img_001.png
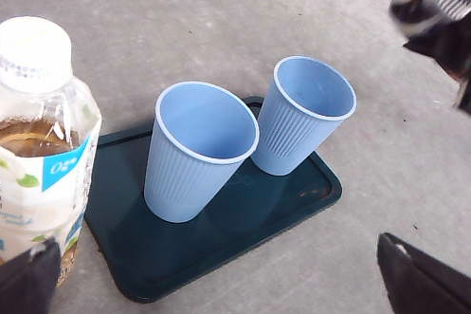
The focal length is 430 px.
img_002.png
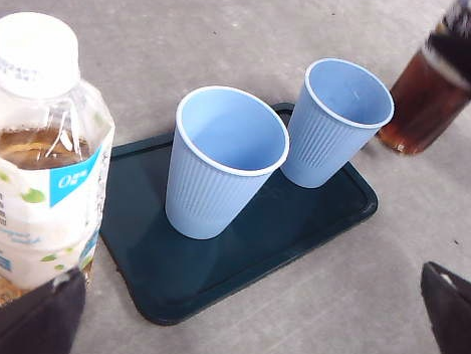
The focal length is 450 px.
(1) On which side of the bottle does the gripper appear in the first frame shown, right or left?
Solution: Right
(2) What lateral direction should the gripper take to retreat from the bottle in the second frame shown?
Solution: Right
